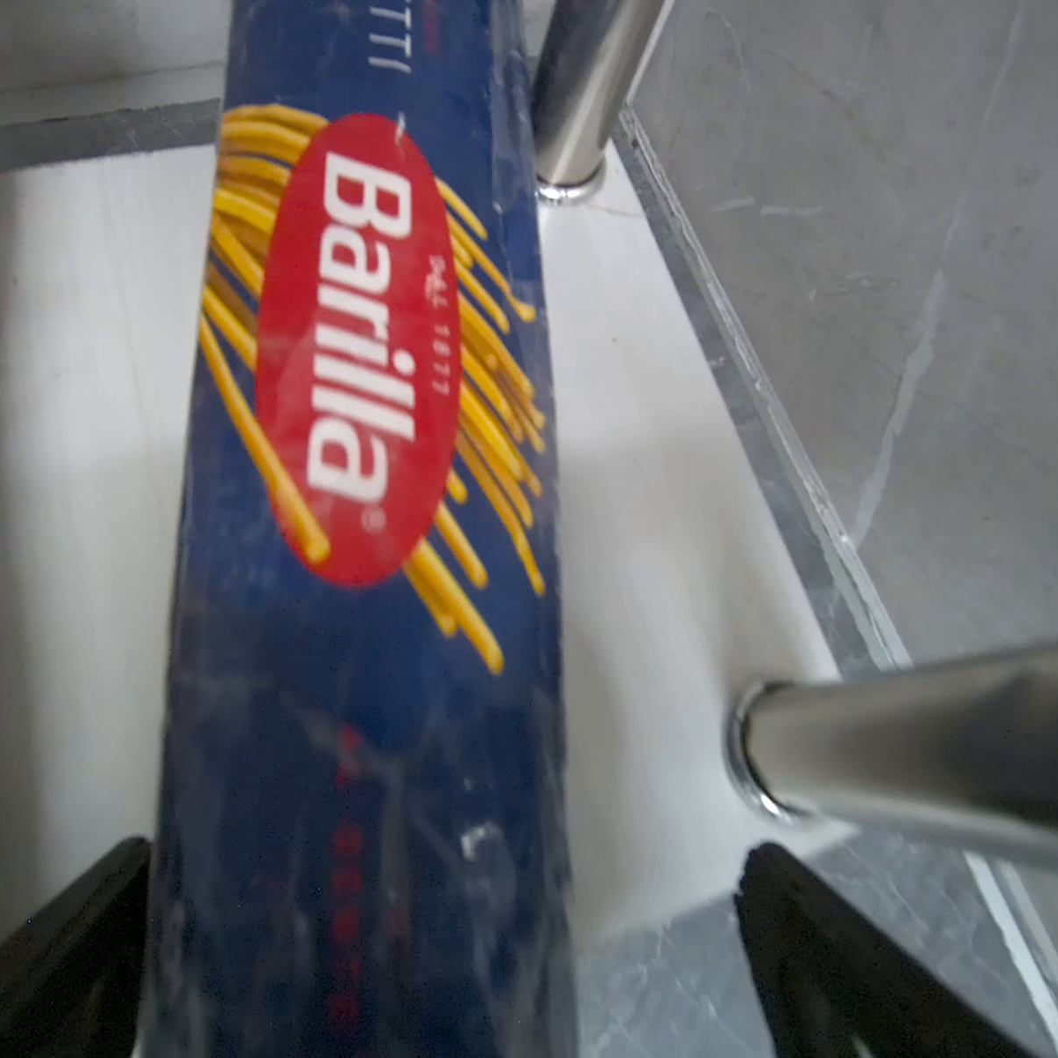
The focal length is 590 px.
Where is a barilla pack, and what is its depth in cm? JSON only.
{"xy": [360, 923], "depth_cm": 7.0}
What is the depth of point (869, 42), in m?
0.217
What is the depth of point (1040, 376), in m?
0.198
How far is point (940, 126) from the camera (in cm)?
20.5
